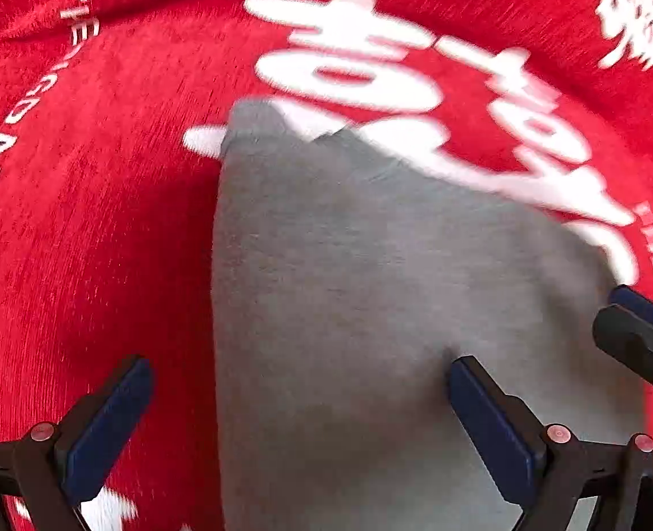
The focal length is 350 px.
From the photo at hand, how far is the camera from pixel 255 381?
3.76 inches

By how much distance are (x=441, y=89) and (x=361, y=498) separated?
283 mm

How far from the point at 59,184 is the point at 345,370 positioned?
17.6 cm

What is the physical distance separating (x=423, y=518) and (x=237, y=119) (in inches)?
6.61

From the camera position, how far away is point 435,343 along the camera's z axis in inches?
4.60

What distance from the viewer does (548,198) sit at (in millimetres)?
225

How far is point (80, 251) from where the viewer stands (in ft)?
0.449

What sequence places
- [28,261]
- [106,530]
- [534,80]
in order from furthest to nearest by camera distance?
[534,80]
[28,261]
[106,530]

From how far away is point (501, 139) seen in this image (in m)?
0.243

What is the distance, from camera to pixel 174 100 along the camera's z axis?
0.188 m

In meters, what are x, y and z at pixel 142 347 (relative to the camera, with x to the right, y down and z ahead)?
(-0.074, 0.034, 0.127)

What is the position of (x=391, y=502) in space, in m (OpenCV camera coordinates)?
(0.022, 0.073, 0.090)

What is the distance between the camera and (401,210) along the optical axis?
14.5 centimetres

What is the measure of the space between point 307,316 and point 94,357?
9.4 cm

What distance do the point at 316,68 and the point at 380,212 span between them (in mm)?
155

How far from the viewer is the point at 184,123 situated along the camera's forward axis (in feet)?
0.591

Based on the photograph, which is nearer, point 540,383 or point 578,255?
point 540,383

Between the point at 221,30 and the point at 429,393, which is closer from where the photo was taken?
the point at 429,393

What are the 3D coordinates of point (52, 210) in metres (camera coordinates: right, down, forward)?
(-0.143, -0.028, 0.143)

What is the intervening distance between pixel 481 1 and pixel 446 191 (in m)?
0.227

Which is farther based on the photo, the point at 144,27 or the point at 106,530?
the point at 144,27

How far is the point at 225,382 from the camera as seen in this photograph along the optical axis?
0.098 m

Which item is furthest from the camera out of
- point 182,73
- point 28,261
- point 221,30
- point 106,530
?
point 221,30
